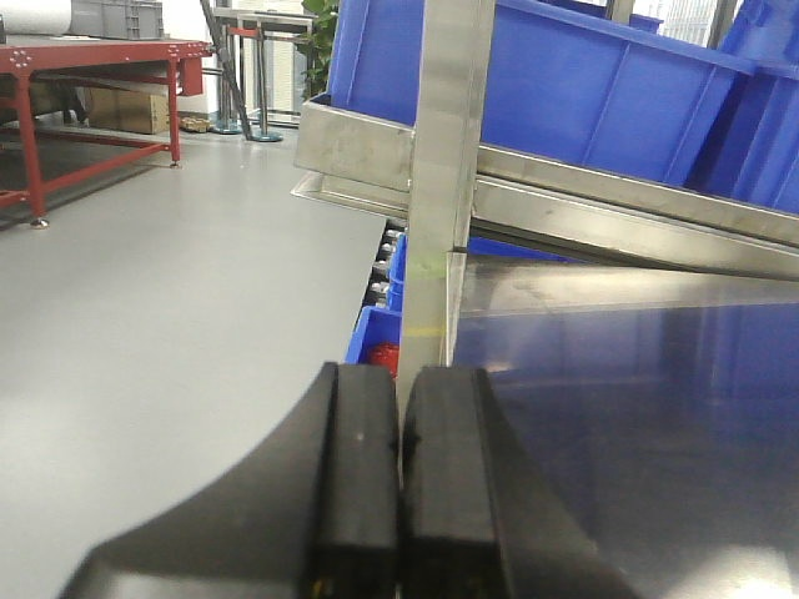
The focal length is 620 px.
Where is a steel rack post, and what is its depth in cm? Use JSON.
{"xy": [443, 187], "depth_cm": 61.4}
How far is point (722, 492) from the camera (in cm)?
31.5
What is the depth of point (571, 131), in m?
0.727
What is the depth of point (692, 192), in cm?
65.3
